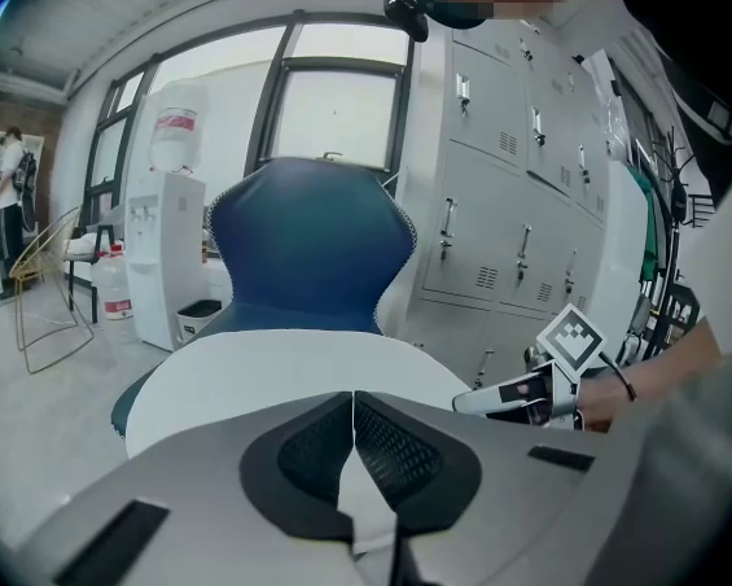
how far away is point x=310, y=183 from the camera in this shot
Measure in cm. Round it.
43 cm.
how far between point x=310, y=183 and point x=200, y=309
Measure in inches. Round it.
37 in.
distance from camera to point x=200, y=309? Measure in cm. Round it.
86 cm.
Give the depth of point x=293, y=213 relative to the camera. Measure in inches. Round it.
16 in.
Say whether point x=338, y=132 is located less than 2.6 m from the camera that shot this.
Yep.
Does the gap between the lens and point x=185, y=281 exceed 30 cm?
Yep.
